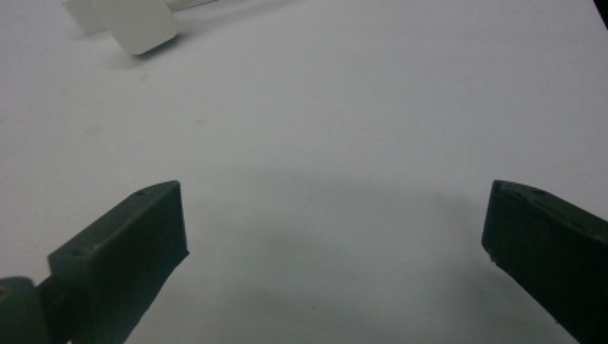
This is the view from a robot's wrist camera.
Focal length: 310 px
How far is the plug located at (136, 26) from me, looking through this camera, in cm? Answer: 18.2 centimetres.
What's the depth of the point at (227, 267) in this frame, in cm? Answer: 11.3 centimetres.
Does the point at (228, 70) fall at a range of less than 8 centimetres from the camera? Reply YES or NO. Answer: NO.
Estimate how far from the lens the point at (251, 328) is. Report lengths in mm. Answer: 101 millimetres.
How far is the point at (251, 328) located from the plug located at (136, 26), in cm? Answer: 17.9 centimetres.
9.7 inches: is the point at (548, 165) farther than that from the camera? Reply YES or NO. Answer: NO.
